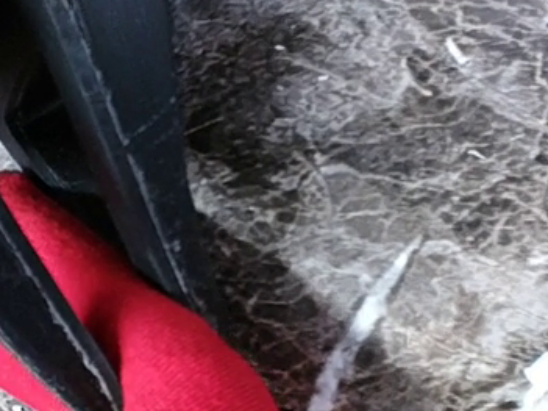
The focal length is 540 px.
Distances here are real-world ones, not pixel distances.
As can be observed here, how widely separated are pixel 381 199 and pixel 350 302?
0.019 metres

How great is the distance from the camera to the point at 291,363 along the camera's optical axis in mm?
94

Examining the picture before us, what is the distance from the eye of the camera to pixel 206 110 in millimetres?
109

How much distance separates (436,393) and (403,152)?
0.042m

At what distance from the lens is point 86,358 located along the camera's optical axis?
0.068m

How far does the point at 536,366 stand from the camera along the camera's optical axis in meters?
0.079

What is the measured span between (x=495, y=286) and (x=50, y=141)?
0.085 meters

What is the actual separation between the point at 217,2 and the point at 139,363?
0.261ft

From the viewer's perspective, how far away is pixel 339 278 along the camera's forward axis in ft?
0.307

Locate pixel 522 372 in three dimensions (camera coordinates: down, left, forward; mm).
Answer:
(27, -42, 80)

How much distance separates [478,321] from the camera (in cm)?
8.4

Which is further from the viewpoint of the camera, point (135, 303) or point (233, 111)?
point (233, 111)

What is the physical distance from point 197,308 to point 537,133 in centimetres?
6.5

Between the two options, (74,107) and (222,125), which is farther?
(222,125)

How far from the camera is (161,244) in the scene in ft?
0.246

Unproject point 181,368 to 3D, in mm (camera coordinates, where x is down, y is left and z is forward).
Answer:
(22, 12, 69)

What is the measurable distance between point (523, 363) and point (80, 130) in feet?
0.255

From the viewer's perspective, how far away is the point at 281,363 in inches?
3.71

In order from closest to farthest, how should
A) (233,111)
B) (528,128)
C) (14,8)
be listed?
1. (14,8)
2. (528,128)
3. (233,111)

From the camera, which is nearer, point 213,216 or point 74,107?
point 74,107

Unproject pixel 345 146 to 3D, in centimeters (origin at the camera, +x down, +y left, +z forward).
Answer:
(-1.1, -1.3, 9.7)

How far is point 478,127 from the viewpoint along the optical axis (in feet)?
0.294

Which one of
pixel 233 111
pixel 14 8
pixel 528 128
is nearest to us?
pixel 14 8
